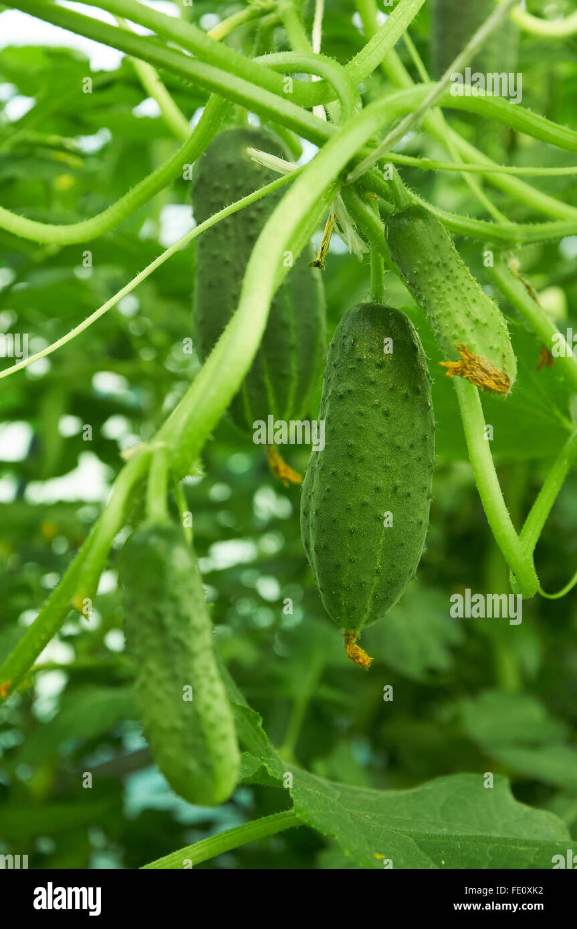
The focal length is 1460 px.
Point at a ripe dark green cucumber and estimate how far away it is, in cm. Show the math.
Pixel: (371, 467)
Endpoints: (357, 631), (382, 309)
Apparent size = sqrt((382 - 357)^2 + (631 - 309)^2) = 323 px
Real size ≈ 10.2 cm
Distance from the camera = focal length * real size / apparent size = 1460 * 10.2 / 323 = 46.1 cm
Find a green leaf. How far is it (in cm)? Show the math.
Pixel: (430, 823)
Endpoints: (297, 809), (567, 837)
Apparent size = sqrt((567 - 297)^2 + (837 - 809)^2) = 271 px
Real size ≈ 10.0 cm
Distance from the camera = focal length * real size / apparent size = 1460 * 10.0 / 271 = 53.9 cm
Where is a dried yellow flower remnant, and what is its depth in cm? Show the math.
Pixel: (479, 371)
Endpoints: (441, 361), (510, 385)
Apparent size = sqrt((510 - 441)^2 + (385 - 361)^2) = 73 px
Real size ≈ 2.2 cm
Distance from the camera = focal length * real size / apparent size = 1460 * 2.2 / 73 = 44.0 cm
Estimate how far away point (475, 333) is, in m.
0.436
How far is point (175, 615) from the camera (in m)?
0.347
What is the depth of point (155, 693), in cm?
34.5
